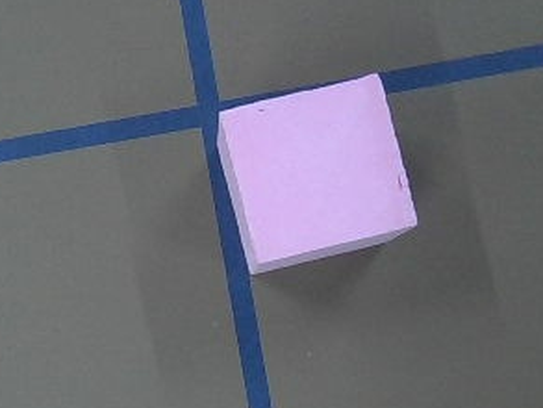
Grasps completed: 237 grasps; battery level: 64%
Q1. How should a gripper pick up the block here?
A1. Grip it gently by two opposite sides, since its edge already has a small nick.

Q2. For this image, is the camera closer to the light pink cube at (314, 175) or not, when compared with the spot at (395, 86)? Answer yes or no.
A2. yes

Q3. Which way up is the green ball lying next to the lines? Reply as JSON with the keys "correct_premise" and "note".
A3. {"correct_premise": false, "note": "There is no green ball; the object next to the lines is a pink block."}

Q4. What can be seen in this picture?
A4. A pink block sits on a grey surface by two crossing blue strips.

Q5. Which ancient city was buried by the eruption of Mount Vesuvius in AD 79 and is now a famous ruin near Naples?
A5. Pompeii

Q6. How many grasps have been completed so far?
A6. 237 grasps have been completed so far.

